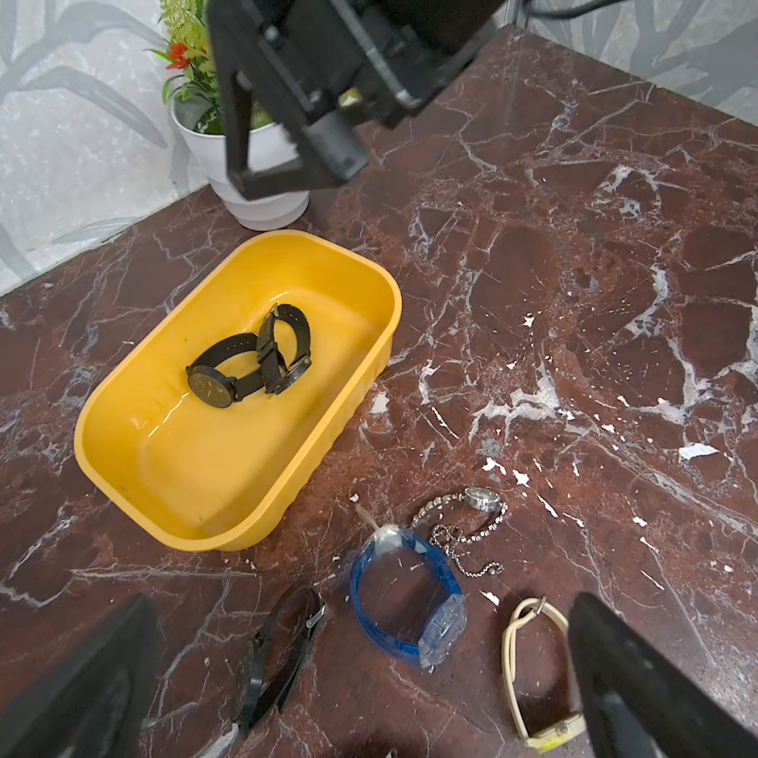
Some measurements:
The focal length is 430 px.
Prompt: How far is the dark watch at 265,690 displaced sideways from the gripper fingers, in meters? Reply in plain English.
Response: The side offset from the fingertips to the dark watch at 265,690 works out to 0.062 meters left.

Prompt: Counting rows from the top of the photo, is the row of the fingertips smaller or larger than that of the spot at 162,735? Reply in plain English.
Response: The row number is smaller for the fingertips.

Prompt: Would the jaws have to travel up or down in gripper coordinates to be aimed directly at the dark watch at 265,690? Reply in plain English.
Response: To aim directly at the dark watch at 265,690, the end effector must shift, in its own frame, down.

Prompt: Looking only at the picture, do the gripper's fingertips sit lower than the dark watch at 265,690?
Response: No.

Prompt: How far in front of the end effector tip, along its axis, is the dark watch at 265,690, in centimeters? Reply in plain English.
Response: In the pointing direction, the distance still to close between the jaws and the dark watch at 265,690 is 9.0 centimeters.

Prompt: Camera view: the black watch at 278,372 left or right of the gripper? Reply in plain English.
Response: With respect to the fingers, the black watch at 278,372 is located on the left.

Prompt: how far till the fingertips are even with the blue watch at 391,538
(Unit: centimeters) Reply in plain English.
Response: Counting only the direction the gripper points, the blue watch at 391,538 is ahead of the jaw tips by 15.2 centimeters.

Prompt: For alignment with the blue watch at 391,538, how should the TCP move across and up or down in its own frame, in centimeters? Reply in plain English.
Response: To line the gripper up with the blue watch at 391,538 in its own frame, it should move 1.8 centimeters right and 13.8 centimeters down.

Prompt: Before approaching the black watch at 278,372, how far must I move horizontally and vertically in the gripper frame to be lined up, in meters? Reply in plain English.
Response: The alignment correction needed for the black watch at 278,372 in the end effector's frame is 0.070 meters left and 0.061 meters down.

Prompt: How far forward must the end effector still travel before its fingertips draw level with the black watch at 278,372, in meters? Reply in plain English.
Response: For the fingertips to be even with the black watch at 278,372, the arm must advance 0.239 meters.

